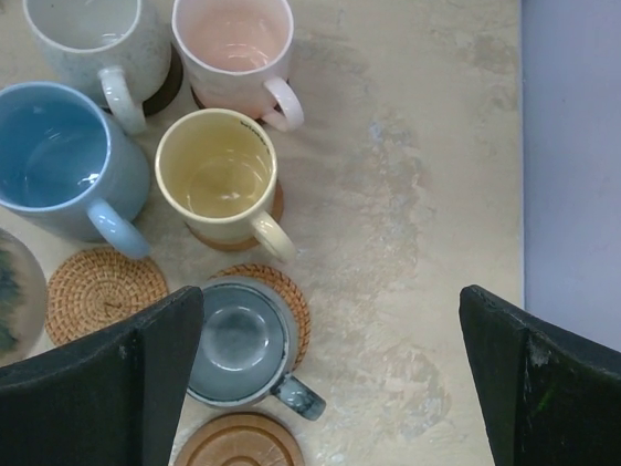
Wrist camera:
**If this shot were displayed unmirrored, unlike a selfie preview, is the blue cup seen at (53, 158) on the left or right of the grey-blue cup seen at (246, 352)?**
left

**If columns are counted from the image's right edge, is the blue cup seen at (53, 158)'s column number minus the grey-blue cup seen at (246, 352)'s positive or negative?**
positive

